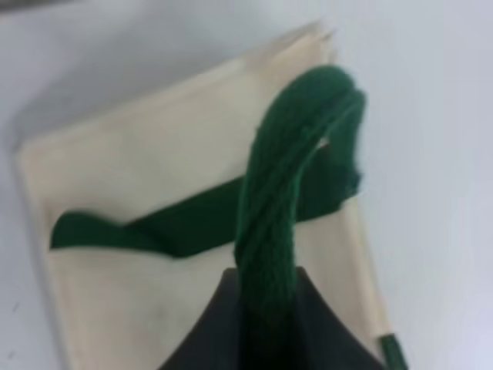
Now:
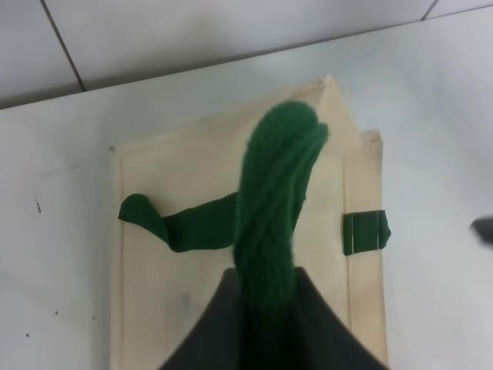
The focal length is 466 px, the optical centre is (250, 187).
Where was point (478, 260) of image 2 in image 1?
out of view
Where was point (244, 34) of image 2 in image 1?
out of view
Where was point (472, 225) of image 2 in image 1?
out of view
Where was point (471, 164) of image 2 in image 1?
out of view
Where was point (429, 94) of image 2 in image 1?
out of view
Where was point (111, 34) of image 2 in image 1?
out of view
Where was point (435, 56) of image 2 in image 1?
out of view
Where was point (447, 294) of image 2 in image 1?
out of view
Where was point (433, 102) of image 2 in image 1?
out of view
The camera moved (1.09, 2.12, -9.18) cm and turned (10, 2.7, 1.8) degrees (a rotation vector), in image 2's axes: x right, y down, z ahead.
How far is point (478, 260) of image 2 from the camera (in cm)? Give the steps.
In image 1: out of view, so can't triangulate
Estimated depth ≈ 49.1 cm
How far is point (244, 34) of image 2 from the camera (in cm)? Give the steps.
In image 1: out of view, so can't triangulate
Estimated depth ≈ 52.4 cm
